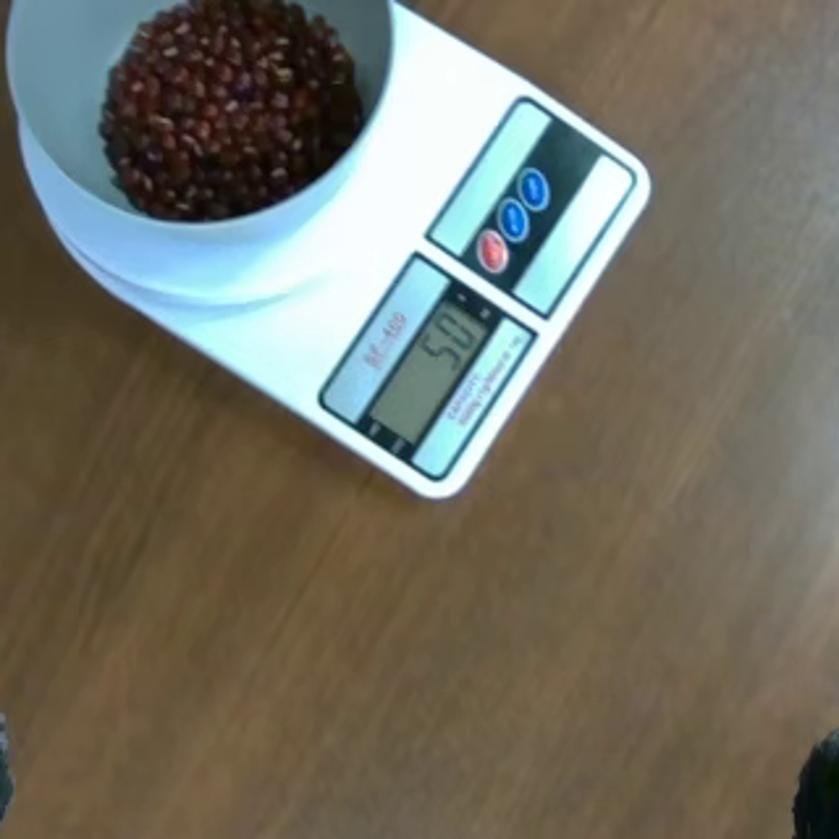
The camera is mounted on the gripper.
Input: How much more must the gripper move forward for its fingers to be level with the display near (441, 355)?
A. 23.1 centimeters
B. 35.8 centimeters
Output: A
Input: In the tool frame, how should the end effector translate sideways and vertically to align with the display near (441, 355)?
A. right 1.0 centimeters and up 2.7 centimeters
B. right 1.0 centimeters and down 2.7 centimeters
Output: B
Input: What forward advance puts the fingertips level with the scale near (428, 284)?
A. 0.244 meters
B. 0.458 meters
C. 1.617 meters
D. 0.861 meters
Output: A
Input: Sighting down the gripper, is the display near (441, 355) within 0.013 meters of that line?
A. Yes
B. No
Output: B
